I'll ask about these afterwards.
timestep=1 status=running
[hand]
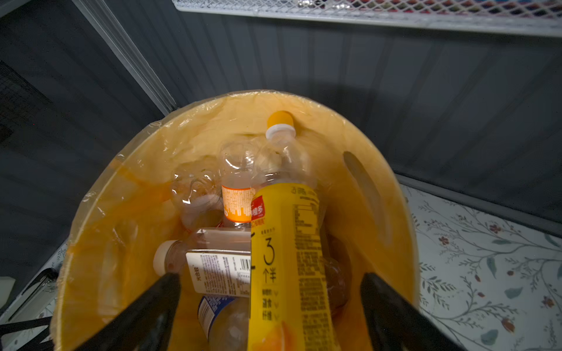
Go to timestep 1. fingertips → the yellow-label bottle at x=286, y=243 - 4.0 cm.
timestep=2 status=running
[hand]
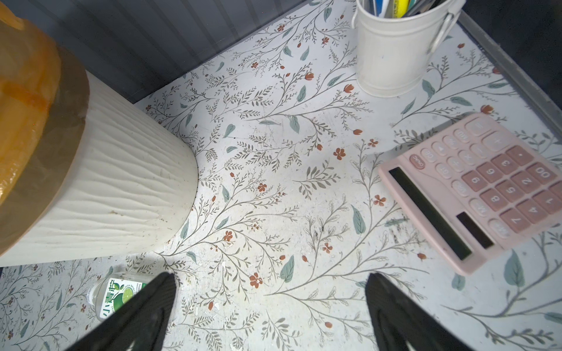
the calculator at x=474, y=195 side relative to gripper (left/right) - Right.
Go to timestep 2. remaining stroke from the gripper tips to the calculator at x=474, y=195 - 10.5 cm.
